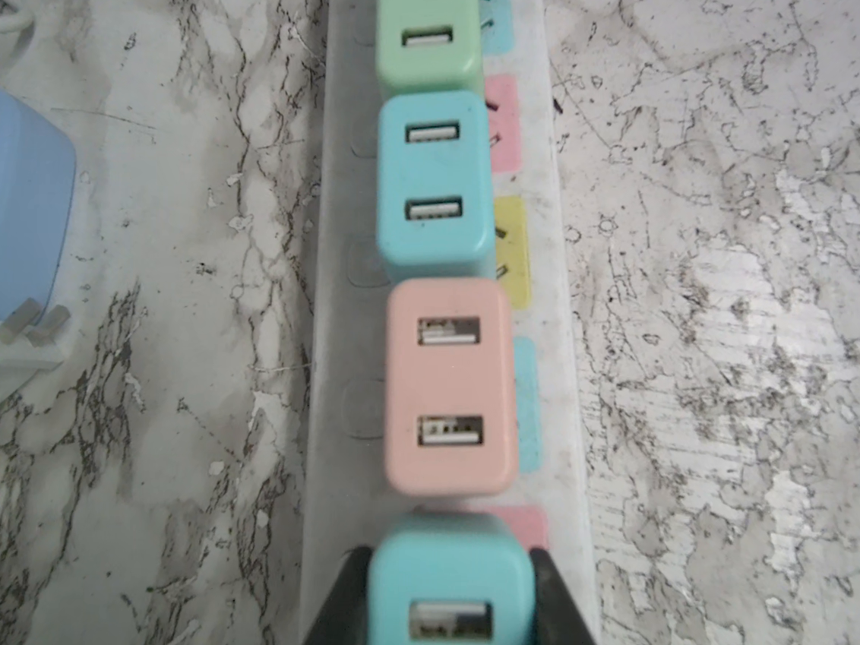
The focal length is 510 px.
Which is the closer of the two, the mint green plug @ (426, 14) or the dusty pink plug @ (449, 387)? Answer in a sentence.
Answer:
Pretty sure it's the dusty pink plug.
Does the dusty pink plug @ (449, 387) measure less than 1 centimeter from side to side? Write 1 for yes and 0 for no.
Answer:
0
The dusty pink plug @ (449, 387) and the rounded teal plastic plug @ (449, 616): distance (cm)? Tell me briefly.
Answer:
Just about 3 centimeters.
